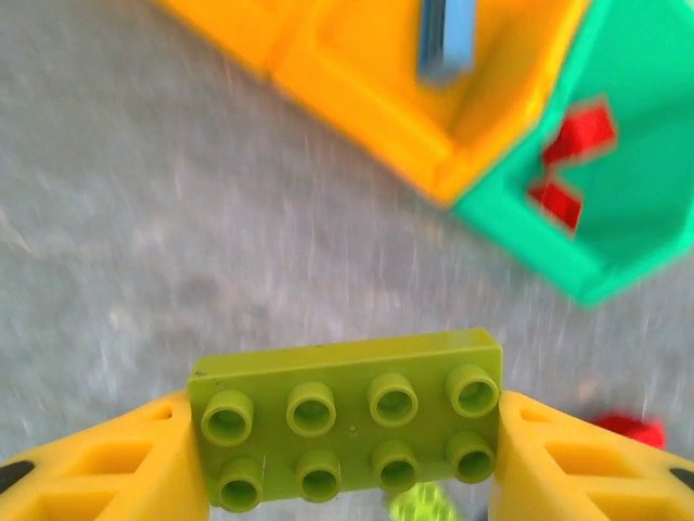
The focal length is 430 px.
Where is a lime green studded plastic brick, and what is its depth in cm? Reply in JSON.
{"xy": [317, 422], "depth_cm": 8.1}
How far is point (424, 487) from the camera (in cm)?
24.7
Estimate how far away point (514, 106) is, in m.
0.21
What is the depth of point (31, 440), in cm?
19.6
